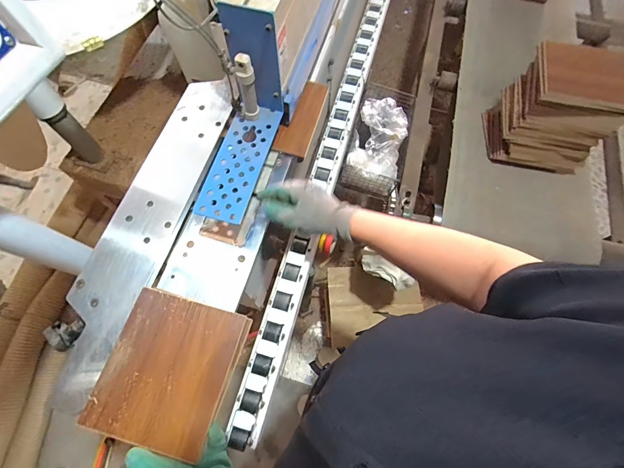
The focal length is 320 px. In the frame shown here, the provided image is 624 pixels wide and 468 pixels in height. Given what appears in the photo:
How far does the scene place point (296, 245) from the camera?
0.542 m

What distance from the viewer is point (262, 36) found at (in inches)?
16.73

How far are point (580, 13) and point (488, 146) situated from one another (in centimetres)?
60.2

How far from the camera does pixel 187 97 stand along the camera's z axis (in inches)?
23.80

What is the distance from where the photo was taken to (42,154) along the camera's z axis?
81.7 cm

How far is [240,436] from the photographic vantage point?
0.439 metres

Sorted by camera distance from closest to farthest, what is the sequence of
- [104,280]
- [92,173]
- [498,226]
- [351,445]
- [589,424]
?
[589,424] < [351,445] < [104,280] < [498,226] < [92,173]

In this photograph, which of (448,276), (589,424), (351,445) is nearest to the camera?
(589,424)

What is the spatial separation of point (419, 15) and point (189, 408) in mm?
2169

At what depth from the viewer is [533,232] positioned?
77.8 centimetres

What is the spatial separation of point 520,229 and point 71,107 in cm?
216.5

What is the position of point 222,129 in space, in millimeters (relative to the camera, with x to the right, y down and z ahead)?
(-167, -195, 591)

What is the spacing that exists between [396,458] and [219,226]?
0.437m

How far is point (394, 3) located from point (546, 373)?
2064 millimetres

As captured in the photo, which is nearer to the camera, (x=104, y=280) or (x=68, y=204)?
(x=104, y=280)

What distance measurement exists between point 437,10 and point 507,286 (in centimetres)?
115.2

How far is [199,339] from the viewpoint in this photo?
17.53 inches

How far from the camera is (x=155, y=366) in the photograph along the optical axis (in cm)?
43.2

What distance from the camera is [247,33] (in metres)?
0.427

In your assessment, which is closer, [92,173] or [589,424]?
[589,424]

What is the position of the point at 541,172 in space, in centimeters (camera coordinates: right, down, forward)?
(62.0, -16.7, 85.4)

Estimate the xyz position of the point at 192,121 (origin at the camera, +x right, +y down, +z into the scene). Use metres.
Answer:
(-0.223, -0.210, 0.591)
